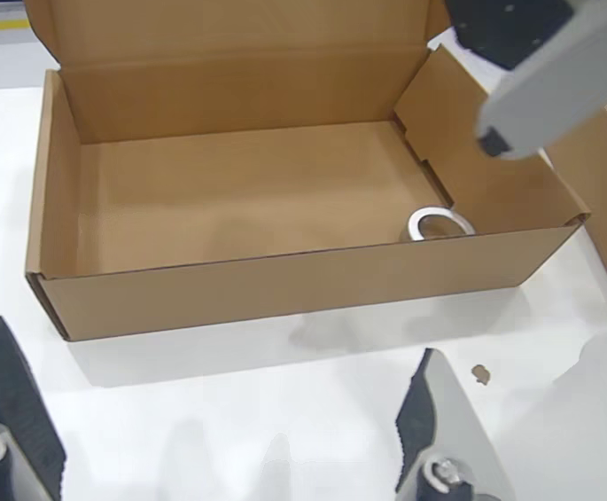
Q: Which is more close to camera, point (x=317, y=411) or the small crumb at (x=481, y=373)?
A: point (x=317, y=411)
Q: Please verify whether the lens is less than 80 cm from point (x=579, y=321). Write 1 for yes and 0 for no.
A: 1
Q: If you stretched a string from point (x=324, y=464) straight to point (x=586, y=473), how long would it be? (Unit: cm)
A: ~11 cm
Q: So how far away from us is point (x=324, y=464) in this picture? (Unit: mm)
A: ~219 mm
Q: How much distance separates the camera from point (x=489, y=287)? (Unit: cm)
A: ~33 cm
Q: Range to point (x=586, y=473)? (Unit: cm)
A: ~19 cm
